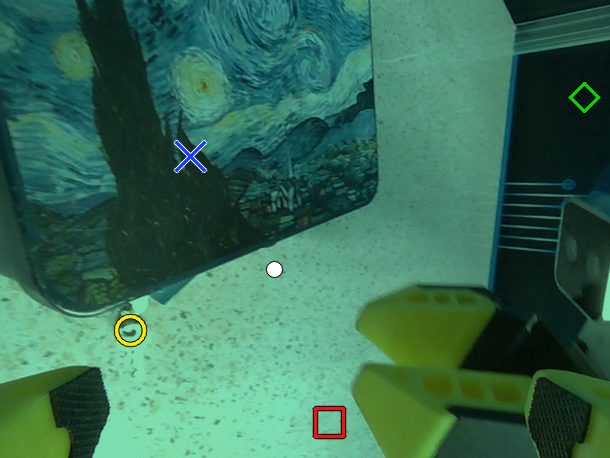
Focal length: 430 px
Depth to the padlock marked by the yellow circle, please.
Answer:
20.8 cm
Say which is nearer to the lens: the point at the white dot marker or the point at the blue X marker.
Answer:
The point at the blue X marker
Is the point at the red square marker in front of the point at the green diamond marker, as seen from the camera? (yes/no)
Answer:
Yes
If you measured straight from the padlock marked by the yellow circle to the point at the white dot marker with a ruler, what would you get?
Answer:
10.4 cm
